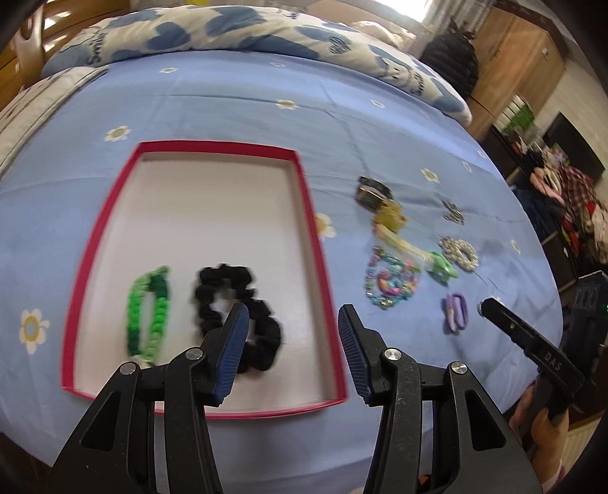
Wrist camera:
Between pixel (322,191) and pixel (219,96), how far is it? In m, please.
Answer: Estimated: 0.30 meters.
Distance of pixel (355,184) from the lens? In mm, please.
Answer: It's roughly 325 millimeters from the lens.
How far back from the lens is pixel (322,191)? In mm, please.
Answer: It's about 297 millimeters away.
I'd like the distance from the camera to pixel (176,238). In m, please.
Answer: It's about 0.21 meters away.
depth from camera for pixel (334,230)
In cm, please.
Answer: Depth: 26 centimeters.
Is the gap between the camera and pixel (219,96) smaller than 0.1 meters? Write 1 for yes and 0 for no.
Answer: 0
